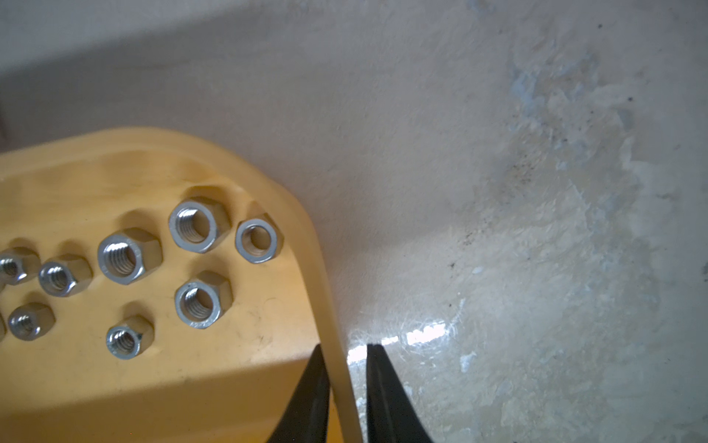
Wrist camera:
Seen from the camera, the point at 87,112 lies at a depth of 0.131 m.
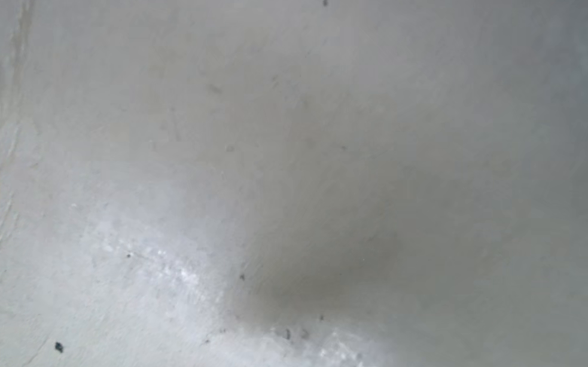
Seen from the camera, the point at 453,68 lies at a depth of 0.128 m.
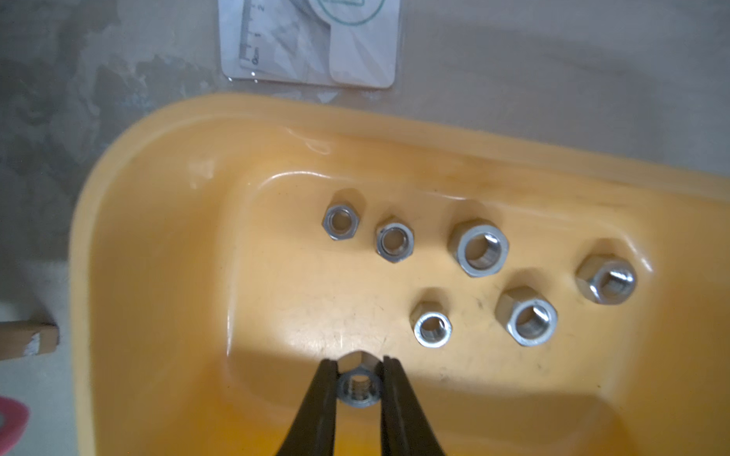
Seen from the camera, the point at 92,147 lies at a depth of 0.130 m.
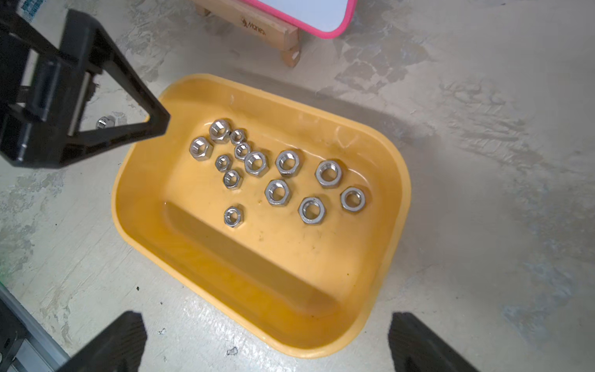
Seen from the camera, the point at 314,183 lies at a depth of 0.272 m.
